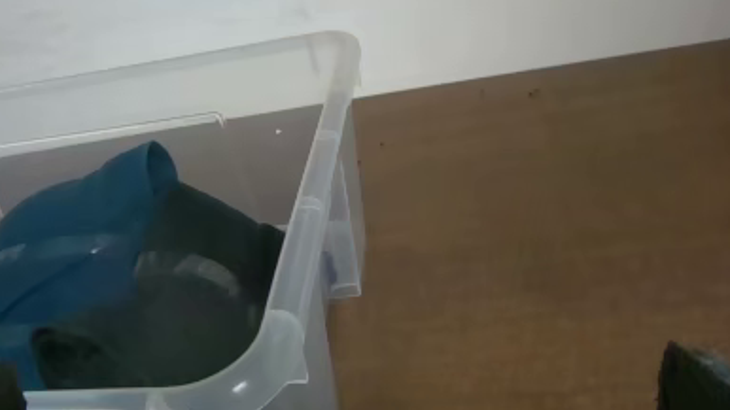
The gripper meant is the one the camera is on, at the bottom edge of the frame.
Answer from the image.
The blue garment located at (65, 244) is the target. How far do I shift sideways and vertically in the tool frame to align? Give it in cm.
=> 14.0 cm to the left, then 11.1 cm down
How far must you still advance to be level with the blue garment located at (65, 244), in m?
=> 0.220 m
